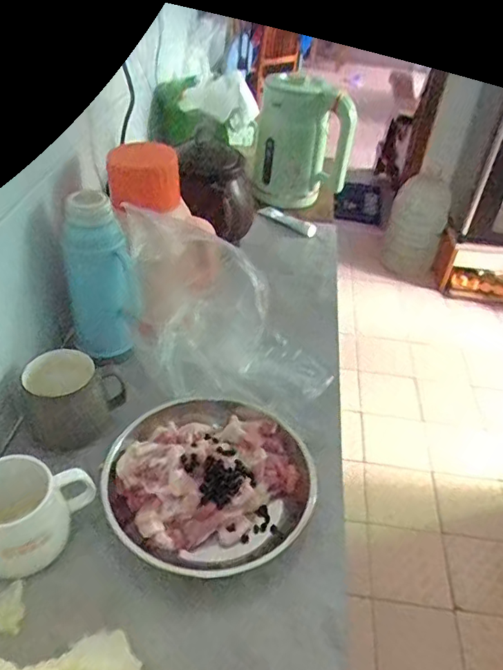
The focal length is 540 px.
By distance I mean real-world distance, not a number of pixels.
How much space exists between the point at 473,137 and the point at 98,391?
227.6 centimetres

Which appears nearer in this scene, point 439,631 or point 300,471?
point 300,471

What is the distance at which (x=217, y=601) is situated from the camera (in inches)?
19.76

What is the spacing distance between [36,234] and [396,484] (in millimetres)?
1220

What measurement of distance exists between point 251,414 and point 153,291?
199mm

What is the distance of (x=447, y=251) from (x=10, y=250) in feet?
6.566

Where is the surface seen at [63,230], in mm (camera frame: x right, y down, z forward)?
(-225, -126, 643)

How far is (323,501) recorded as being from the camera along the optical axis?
600 mm

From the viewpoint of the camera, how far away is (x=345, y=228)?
2.441 meters

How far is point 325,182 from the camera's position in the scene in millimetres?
1181

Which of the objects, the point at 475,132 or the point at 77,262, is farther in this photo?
the point at 475,132

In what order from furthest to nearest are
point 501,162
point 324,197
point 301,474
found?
1. point 501,162
2. point 324,197
3. point 301,474

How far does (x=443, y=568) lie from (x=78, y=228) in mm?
1223

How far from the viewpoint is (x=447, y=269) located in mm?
2251

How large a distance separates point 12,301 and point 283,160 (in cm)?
66.8

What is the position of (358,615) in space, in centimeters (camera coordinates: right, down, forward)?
(25.0, 65.5, 124.8)

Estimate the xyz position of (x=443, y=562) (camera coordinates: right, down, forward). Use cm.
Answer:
(49.0, 58.0, 136.5)

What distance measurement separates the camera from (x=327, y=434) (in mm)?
664

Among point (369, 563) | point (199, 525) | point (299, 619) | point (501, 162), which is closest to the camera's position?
point (299, 619)

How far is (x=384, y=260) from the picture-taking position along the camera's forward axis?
2.463 m

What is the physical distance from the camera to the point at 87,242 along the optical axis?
64.5 cm

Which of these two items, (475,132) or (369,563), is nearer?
(369,563)

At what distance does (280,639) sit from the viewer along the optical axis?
0.489m
